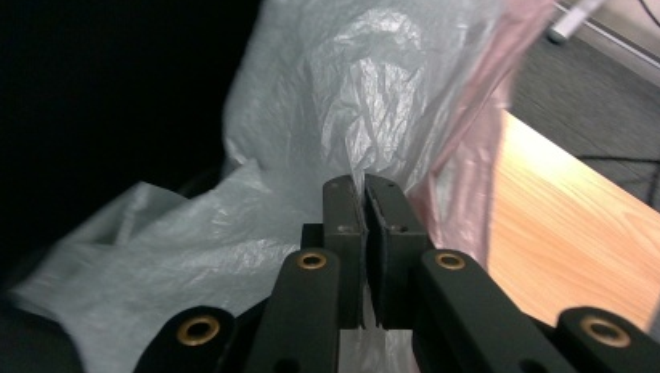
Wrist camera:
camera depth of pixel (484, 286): 6.3 cm
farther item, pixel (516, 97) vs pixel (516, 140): pixel (516, 97)
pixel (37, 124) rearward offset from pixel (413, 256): 14.1 cm
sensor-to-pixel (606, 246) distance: 41.2 cm
